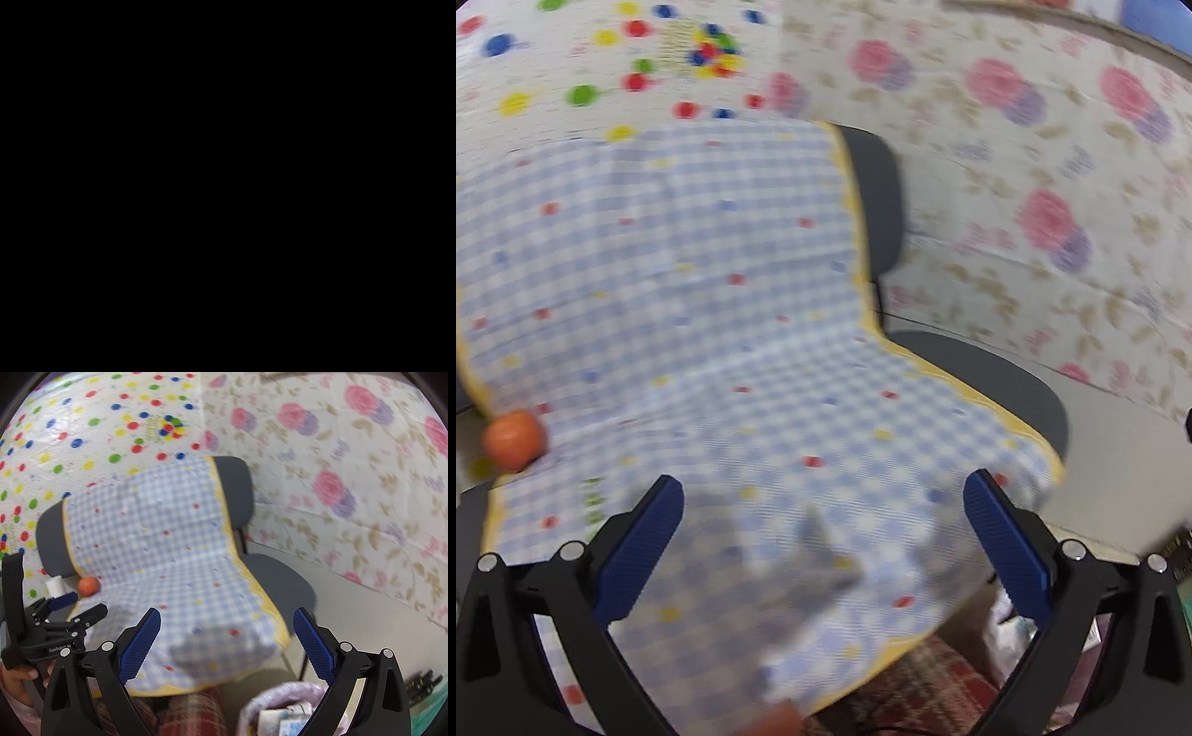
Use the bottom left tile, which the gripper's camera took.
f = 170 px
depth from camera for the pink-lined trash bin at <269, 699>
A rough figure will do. I'd say 13 inches.
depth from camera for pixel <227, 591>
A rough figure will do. I'd say 16 inches.
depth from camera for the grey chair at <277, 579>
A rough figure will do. I'd say 17 inches.
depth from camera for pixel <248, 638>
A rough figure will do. I'd say 11 inches.
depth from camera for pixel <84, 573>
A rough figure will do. I'd say 18 inches.
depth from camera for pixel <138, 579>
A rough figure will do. I'd say 21 inches.
